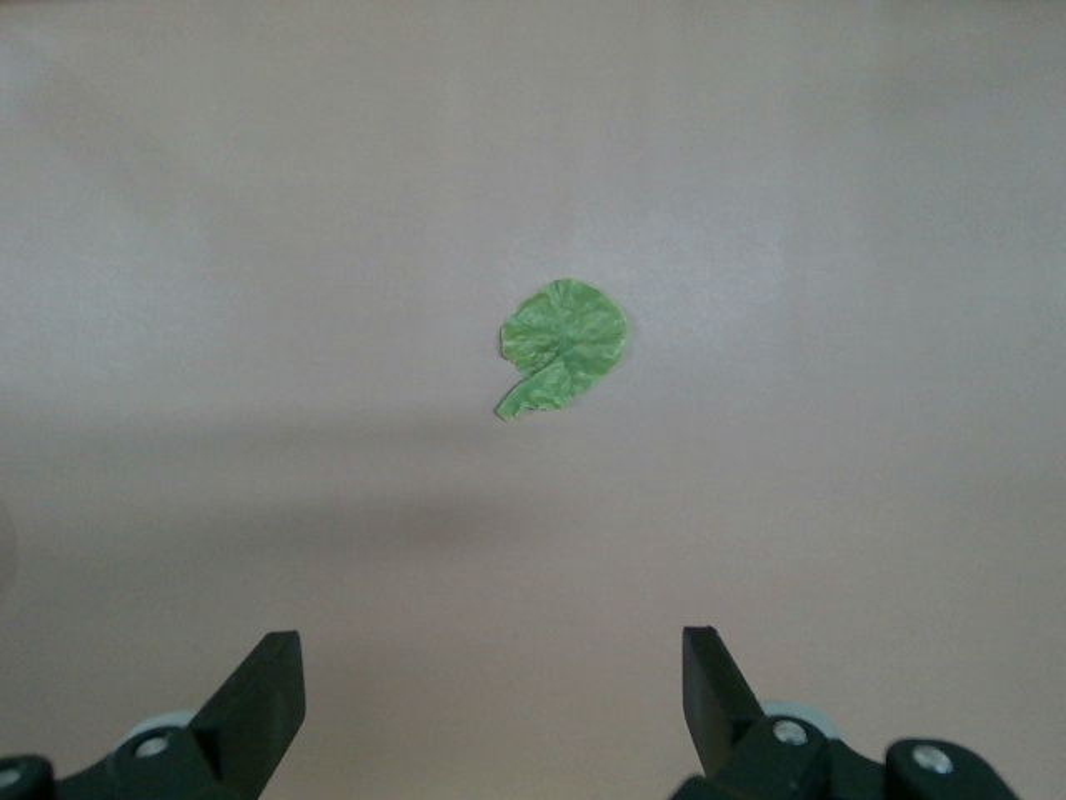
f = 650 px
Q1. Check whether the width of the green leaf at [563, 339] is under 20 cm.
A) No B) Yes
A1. B

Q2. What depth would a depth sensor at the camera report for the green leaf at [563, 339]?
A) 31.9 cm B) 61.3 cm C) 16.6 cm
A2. B

